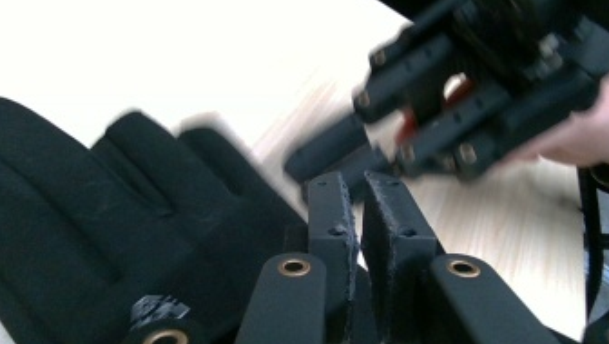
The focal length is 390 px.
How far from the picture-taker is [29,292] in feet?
0.411

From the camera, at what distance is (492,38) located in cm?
15.6

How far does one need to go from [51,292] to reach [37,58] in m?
0.137

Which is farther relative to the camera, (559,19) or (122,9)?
(122,9)

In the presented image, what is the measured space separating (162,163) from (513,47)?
0.515 ft

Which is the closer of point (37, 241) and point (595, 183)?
point (37, 241)

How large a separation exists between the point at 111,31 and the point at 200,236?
0.149 metres

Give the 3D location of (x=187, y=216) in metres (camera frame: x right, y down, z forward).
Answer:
(-0.051, 0.020, 0.174)

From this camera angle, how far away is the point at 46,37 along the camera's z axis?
0.219 metres

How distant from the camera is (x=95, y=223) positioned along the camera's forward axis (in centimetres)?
15.8

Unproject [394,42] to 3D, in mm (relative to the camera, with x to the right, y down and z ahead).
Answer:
(42, -60, 183)

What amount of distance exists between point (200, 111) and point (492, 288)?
0.628ft

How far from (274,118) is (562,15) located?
0.153 metres

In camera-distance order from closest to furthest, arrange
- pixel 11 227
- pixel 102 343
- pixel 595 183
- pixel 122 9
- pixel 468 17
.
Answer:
pixel 102 343, pixel 11 227, pixel 468 17, pixel 122 9, pixel 595 183

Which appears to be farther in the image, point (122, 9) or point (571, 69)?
point (122, 9)

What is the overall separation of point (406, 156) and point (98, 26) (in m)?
0.199

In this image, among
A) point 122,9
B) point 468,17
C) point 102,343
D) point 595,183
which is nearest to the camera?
point 102,343

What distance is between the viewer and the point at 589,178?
1.058ft

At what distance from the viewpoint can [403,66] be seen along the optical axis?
0.586 ft

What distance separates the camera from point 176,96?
0.225 metres

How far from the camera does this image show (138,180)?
0.180 m

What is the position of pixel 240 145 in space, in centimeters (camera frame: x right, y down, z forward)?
(-3.5, -1.4, 21.8)

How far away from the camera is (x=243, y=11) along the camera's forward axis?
30.1 centimetres
